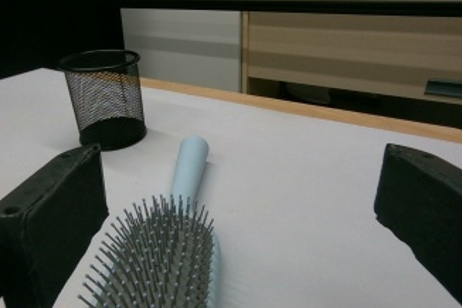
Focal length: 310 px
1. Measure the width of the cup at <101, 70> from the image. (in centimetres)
Around 7.4 centimetres across.
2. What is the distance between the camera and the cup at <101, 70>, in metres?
It's about 0.314 metres away.
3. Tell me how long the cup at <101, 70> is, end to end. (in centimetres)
Around 12.5 centimetres, longest side.
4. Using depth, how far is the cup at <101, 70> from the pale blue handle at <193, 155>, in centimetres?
~12.9 centimetres
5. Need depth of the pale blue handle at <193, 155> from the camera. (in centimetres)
It's 30.3 centimetres away.
